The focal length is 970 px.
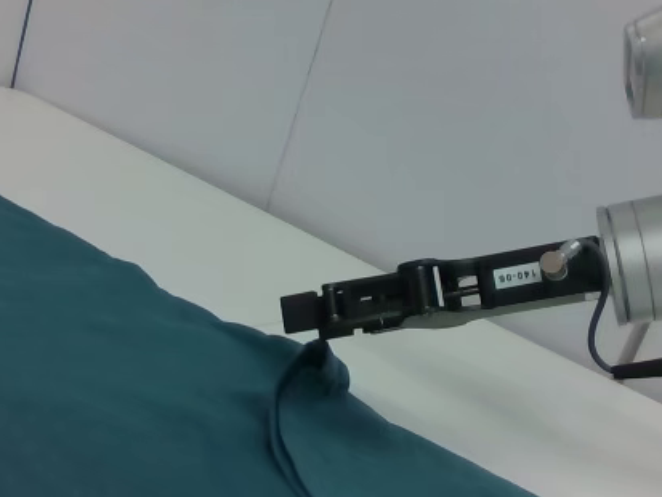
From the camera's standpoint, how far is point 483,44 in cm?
87.8

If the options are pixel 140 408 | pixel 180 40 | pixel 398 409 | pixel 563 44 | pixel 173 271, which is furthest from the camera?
pixel 180 40

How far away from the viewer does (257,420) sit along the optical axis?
0.530 metres

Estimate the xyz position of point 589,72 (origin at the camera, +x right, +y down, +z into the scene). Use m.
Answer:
(0.213, -0.145, 0.836)

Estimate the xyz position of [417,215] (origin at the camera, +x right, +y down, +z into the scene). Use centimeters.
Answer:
(8.1, -3.1, 92.3)

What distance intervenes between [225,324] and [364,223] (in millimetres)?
339

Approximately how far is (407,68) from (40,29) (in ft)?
1.541

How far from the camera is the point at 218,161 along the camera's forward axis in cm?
103.3

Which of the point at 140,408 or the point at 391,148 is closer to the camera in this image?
the point at 140,408

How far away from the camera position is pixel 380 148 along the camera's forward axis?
937mm

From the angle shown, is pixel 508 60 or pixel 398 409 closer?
pixel 398 409

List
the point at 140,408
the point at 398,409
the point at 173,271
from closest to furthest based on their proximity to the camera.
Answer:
the point at 140,408, the point at 398,409, the point at 173,271

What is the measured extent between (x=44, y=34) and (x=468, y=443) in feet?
2.511

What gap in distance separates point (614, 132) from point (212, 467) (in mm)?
505

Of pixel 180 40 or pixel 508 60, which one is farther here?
pixel 180 40

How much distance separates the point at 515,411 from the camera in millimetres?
689

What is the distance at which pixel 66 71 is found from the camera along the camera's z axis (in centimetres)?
112.2

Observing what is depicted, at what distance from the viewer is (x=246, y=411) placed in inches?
21.07

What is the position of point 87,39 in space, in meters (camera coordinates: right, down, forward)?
(-0.276, -0.238, 1.101)

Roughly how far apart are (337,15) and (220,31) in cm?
13.9

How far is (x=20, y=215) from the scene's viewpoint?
71.2cm

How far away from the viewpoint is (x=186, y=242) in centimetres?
80.8

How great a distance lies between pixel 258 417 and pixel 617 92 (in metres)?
0.454
